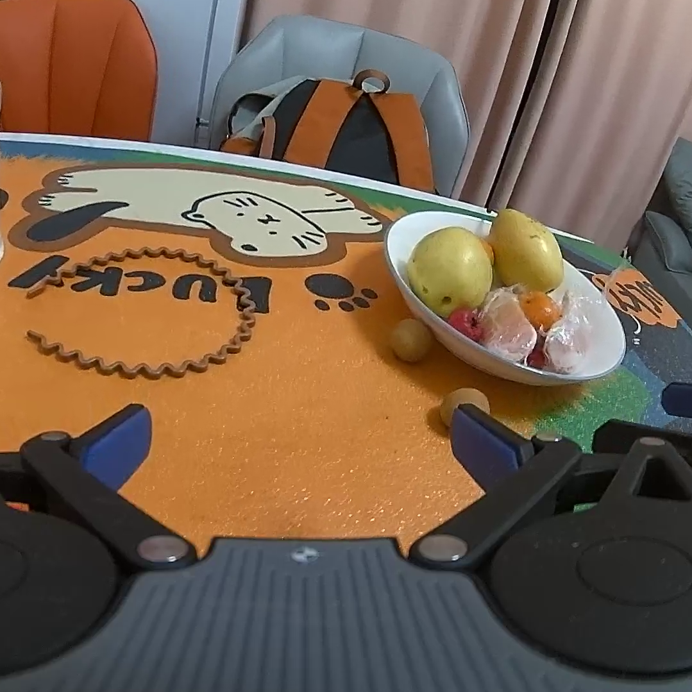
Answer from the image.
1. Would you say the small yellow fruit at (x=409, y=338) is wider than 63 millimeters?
Nope.
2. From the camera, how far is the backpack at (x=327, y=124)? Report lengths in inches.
I'd estimate 29.6 inches.
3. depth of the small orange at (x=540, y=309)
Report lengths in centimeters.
Maybe 30.7 centimeters.
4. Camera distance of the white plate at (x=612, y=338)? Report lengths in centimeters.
30.9 centimeters.
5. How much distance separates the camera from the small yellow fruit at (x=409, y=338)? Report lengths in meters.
I'd say 0.288 meters.
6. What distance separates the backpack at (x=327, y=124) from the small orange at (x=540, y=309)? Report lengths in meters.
Estimated: 0.547 meters.
